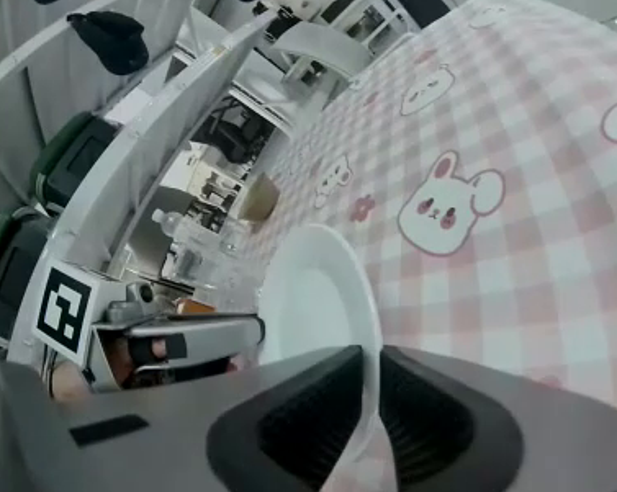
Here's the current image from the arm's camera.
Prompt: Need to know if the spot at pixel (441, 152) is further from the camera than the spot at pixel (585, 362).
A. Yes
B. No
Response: A. Yes

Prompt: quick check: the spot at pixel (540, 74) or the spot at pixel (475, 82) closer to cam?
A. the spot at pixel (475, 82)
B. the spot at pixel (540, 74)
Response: B. the spot at pixel (540, 74)

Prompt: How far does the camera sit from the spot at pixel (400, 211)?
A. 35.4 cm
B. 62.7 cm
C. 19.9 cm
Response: C. 19.9 cm

